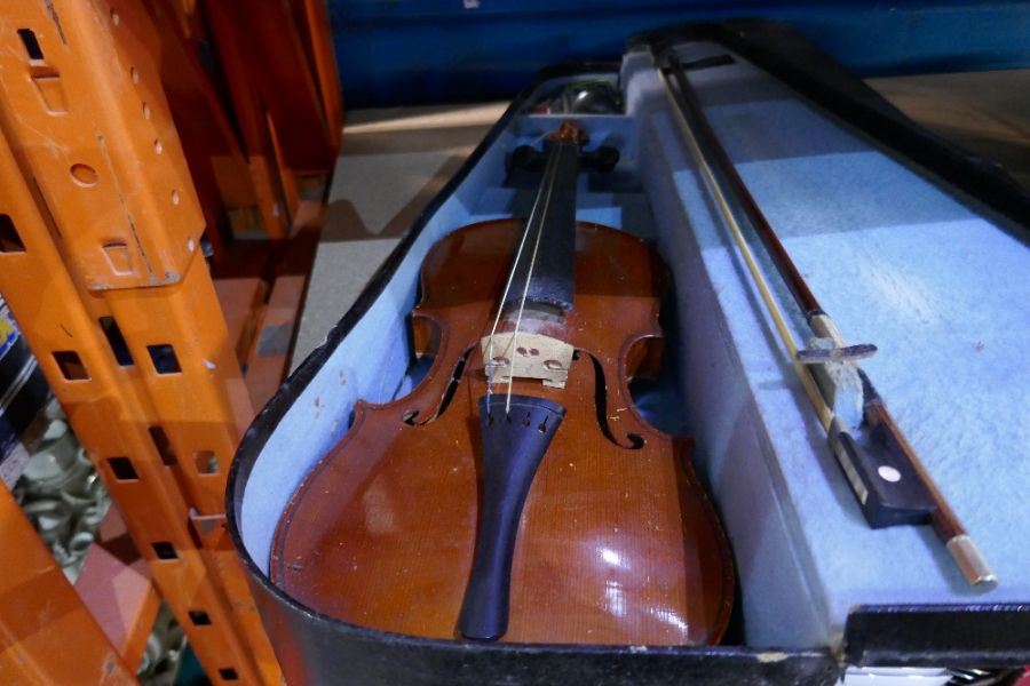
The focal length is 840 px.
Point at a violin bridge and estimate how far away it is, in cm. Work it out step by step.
Location: (528, 358)
Endpoints: (483, 351), (570, 364)
Apparent size = √((570 − 483)² + (364 − 351)²) = 88 px
Real size ≈ 5.0 cm
Distance from the camera = focal length × real size ÷ apparent size = 840 × 5.0 ÷ 88 = 47.7 cm
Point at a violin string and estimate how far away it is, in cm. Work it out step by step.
Location: (509, 286)
Endpoints: (486, 414), (551, 156)
Apparent size = √((551 − 486)² + (414 − 156)²) = 266 px
Real size ≈ 16.5 cm
Distance from the camera = focal length × real size ÷ apparent size = 840 × 16.5 ÷ 266 = 52.1 cm
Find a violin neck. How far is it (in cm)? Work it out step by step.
Location: (551, 236)
Endpoints: (538, 304), (567, 142)
Apparent size = √((567 − 538)² + (304 − 142)²) = 165 px
Real size ≈ 11.4 cm
Distance from the camera = focal length × real size ÷ apparent size = 840 × 11.4 ÷ 165 = 58.0 cm
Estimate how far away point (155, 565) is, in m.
0.619
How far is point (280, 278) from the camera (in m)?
0.825
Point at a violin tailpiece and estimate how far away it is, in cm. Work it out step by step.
Location: (504, 503)
Endpoints: (476, 638), (524, 396)
Apparent size = √((524 − 476)² + (638 − 396)²) = 247 px
Real size ≈ 11.8 cm
Distance from the camera = focal length × real size ÷ apparent size = 840 × 11.8 ÷ 247 = 40.1 cm
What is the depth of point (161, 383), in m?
0.502
